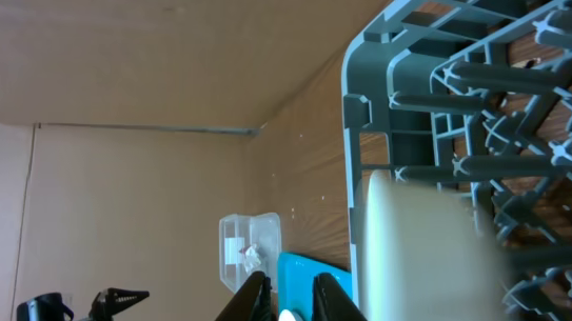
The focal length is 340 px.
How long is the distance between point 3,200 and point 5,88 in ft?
1.486

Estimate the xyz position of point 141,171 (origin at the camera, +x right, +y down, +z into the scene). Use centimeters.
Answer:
(-46.5, 3.4, 110.5)

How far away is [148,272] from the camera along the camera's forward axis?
1075mm

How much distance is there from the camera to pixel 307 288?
24.49 inches

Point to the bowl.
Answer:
(419,261)

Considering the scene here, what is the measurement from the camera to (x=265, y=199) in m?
0.935

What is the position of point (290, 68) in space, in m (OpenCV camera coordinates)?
(0.008, -0.161, 0.605)

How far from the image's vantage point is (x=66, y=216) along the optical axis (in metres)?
1.027

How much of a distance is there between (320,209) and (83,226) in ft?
2.695

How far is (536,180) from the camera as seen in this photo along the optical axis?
0.758ft

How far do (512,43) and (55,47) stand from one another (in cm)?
59.0

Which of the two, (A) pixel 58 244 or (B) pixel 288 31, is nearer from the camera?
(B) pixel 288 31

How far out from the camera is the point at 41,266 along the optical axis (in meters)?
0.992

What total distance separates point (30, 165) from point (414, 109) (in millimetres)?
1151

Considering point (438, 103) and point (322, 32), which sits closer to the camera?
point (438, 103)

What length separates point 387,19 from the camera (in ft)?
0.779

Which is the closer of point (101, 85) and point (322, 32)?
point (322, 32)

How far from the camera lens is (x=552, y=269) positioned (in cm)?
21.6
